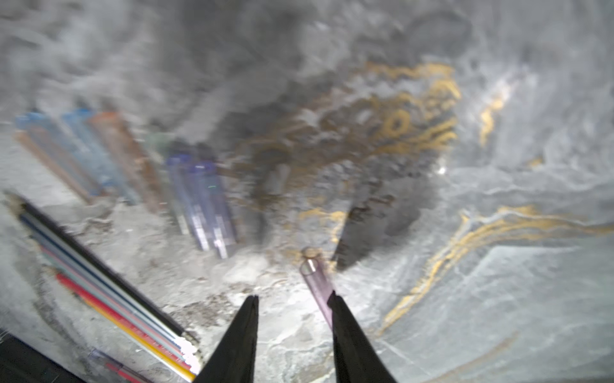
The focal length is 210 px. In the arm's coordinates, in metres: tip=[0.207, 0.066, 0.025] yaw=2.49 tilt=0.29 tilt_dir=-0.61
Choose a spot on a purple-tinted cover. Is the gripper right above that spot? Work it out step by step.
Purple-tinted cover: at (316, 278)
Where the gripper would land: (309, 275)
Gap right in the picture: about 0.003 m
Gap up in the picture: about 0.000 m
Picture right, in the arm's axes = (cos(yaw), sin(yaw)) = (cos(2.49), sin(2.49)) = (-0.795, 0.606)
Picture up, in the arm's axes = (-sin(yaw), cos(yaw)) = (-0.606, -0.795)
Move = gap right * picture right + gap up * picture up = 0.003 * (-0.795, 0.606) + 0.000 * (-0.606, -0.795) = (-0.002, 0.002) m
Target = tip + move = (0.207, 0.066) + (-0.002, 0.002) = (0.205, 0.068) m
Distance to move = sqrt((-0.002)^2 + 0.002^2) = 0.003 m
Lined up (within 0.02 m)? 0.003 < 0.02, so yes
